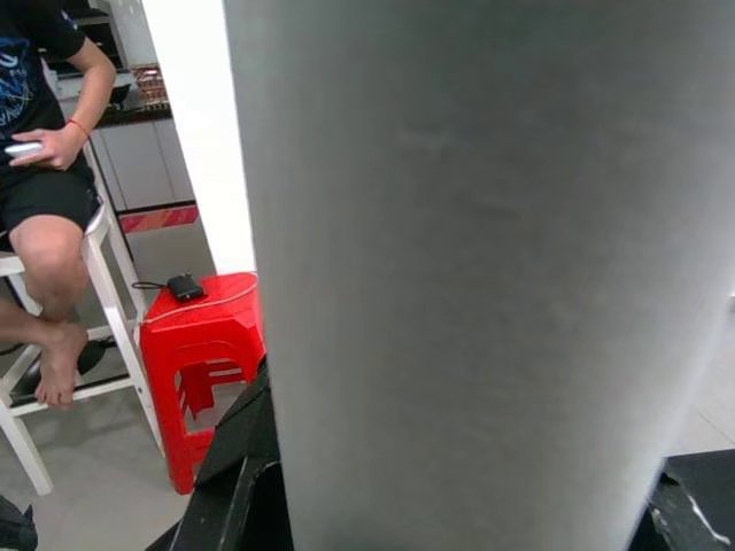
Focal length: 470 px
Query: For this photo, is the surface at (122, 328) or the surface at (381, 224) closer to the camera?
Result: the surface at (381, 224)
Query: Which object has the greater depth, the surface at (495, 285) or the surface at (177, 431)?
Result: the surface at (177, 431)
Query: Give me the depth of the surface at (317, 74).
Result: about 40 millimeters
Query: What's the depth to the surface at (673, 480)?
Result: about 65 millimeters
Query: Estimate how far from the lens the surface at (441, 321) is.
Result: about 46 millimeters
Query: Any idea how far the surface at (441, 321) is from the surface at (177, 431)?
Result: about 1214 millimeters
